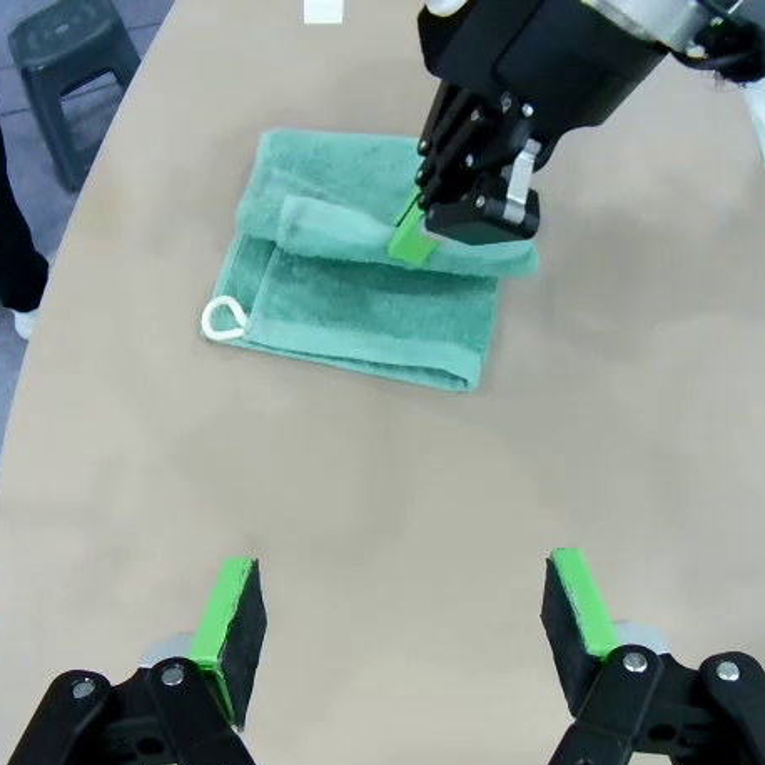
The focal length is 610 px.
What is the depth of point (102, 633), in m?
0.324
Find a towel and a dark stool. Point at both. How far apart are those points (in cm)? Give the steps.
Towel: at (354, 303), depth ≈ 38.8 cm
Dark stool: at (70, 42), depth ≈ 103.3 cm
Offset in the image plane ≈ 103.9 cm
Depth offset = 103.3 - 38.8 = 64.5 cm
Total distance = sqrt(offset in the image plane^2 + depth offset^2) = sqrt(103.9^2 + 64.5^2) = 122.3 cm
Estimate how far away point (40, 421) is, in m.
0.357
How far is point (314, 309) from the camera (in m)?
0.386
